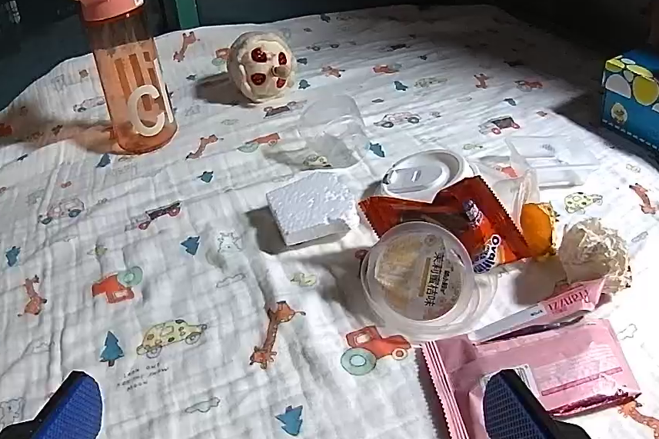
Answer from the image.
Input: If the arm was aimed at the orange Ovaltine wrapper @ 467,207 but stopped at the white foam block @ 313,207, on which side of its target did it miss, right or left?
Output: left
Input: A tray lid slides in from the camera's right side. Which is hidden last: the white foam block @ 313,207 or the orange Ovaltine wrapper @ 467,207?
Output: the white foam block
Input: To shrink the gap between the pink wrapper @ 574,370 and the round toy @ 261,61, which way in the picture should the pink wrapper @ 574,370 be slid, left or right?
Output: left
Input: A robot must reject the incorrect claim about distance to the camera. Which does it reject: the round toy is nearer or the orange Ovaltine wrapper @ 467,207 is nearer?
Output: the round toy is nearer
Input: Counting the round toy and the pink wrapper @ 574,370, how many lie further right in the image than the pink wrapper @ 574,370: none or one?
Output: none
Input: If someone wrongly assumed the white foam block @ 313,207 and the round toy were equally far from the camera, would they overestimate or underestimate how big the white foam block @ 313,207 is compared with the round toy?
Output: overestimate
